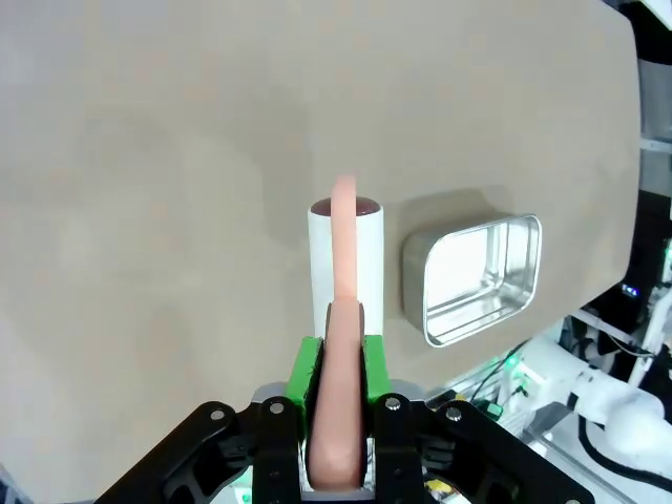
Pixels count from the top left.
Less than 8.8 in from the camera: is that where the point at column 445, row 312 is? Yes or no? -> No
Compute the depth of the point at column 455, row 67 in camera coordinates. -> 369 mm
